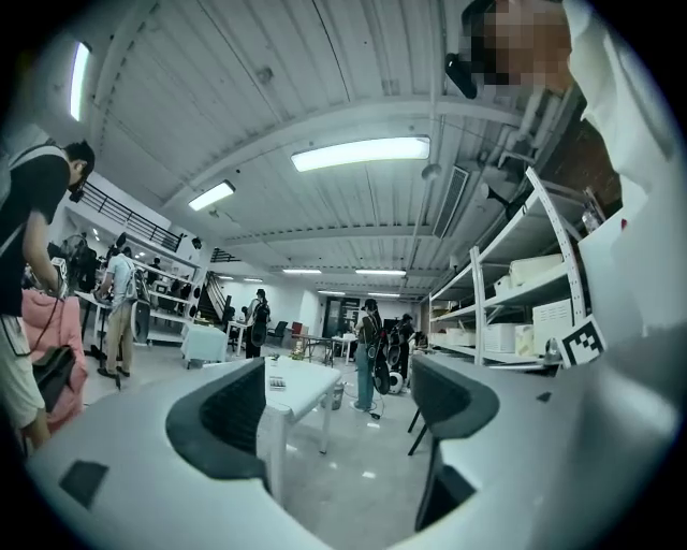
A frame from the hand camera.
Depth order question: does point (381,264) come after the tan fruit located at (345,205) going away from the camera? I can't see the tan fruit here.
Work out how far point (286,256) is from the camera's viewpoint. Use a full sentence. The estimated depth of point (286,256) from the camera is 4.75 meters.
Need depth of point (394,364) from the camera. Use a full sentence. The camera sees point (394,364) at a depth of 3.14 meters.
